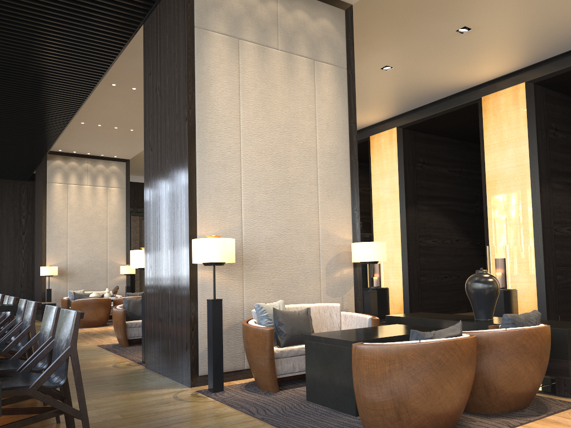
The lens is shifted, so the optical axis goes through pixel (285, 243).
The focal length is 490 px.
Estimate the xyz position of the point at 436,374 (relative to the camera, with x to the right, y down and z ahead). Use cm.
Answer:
(86, 74, 279)

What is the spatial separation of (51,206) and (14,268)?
3.38 meters

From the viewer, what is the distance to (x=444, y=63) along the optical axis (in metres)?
8.09

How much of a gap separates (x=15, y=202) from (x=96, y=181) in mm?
3392

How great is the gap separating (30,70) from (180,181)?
3.90 meters

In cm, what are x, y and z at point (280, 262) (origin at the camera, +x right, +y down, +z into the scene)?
(-5, 20, 509)

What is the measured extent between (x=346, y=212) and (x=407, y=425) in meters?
3.11

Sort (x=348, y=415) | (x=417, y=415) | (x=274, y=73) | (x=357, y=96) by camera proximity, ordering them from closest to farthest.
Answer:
(x=417, y=415)
(x=348, y=415)
(x=274, y=73)
(x=357, y=96)

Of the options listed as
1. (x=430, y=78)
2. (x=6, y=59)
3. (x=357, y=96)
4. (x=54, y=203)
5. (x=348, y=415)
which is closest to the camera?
(x=348, y=415)

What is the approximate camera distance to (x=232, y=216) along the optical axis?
4.81 metres

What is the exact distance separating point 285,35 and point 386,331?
334cm

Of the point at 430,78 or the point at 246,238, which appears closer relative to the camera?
the point at 246,238

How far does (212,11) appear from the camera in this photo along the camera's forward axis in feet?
15.9

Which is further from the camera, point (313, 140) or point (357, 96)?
point (357, 96)

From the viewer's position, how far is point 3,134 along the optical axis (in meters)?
9.90

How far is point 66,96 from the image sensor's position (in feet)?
25.9

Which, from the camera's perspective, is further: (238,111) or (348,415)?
(238,111)

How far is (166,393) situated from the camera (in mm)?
4230

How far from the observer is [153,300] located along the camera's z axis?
5.29 m

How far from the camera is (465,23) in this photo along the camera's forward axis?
6.81m

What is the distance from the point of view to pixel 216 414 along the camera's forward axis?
3546mm

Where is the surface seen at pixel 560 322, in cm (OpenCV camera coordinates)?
(237, 69, 426)

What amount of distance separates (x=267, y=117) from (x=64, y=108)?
502 centimetres
